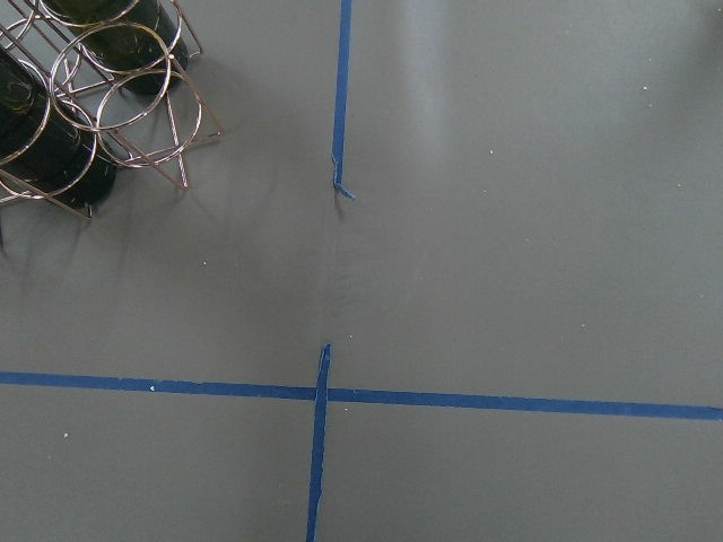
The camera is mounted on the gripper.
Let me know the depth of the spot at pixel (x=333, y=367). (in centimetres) 42.1 cm from the camera.
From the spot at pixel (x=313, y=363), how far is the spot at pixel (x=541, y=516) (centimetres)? Approximately 20.6 cm.
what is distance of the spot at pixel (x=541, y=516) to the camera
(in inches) It's 15.2 in away.
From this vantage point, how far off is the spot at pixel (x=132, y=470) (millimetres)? Roughly 412 mm.
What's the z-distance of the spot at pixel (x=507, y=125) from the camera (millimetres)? The depth is 458 mm.
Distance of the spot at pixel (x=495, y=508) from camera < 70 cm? Yes
